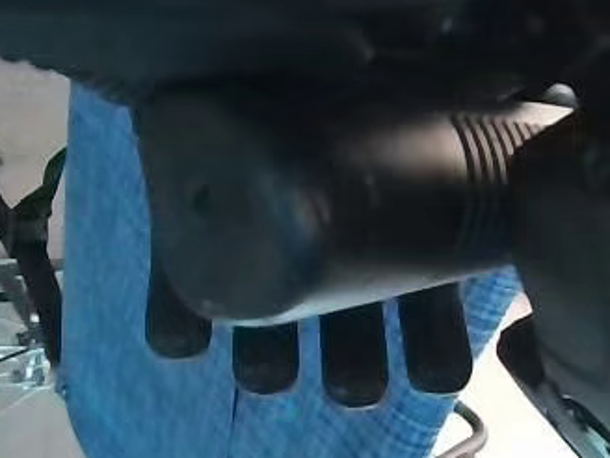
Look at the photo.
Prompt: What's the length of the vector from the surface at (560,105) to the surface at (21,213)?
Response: ~65.6 cm

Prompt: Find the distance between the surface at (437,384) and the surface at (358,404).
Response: Roughly 2.1 cm.

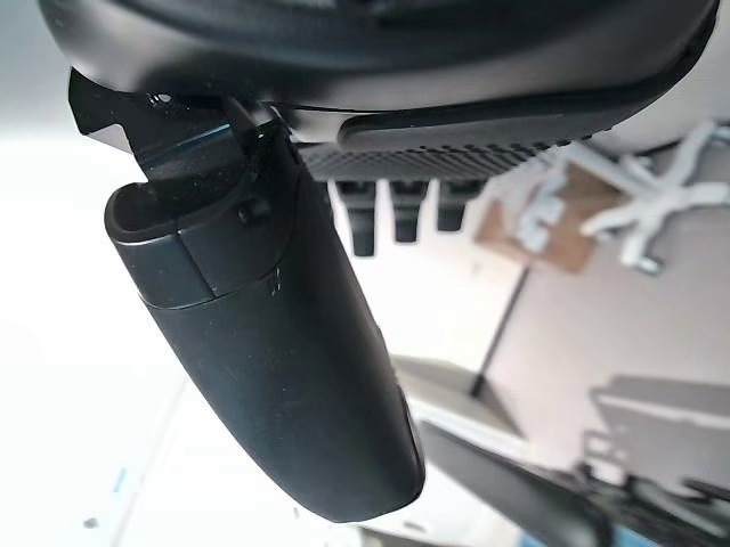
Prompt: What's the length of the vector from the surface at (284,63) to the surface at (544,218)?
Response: ~125.9 cm

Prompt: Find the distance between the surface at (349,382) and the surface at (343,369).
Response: Roughly 0.3 cm.

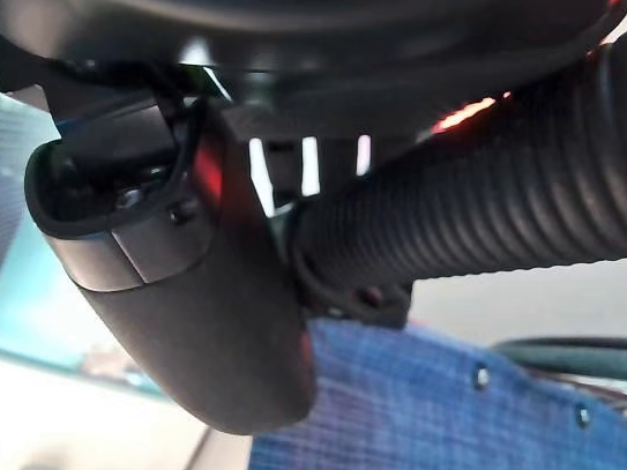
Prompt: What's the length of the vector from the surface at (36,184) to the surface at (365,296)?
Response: ~8.1 cm

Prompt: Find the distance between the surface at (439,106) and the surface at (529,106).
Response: Roughly 1.5 cm.

